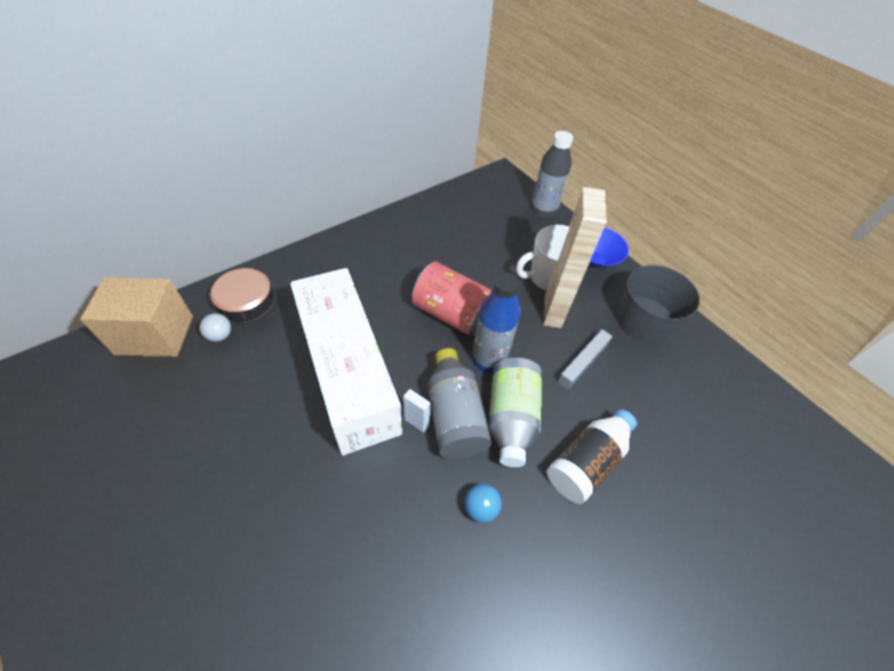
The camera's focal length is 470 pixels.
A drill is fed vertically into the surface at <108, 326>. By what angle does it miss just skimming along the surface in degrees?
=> 2
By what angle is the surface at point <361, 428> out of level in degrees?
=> 90
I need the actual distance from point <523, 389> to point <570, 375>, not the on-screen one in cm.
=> 10.0
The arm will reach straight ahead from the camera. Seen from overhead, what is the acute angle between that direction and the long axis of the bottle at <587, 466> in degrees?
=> 42
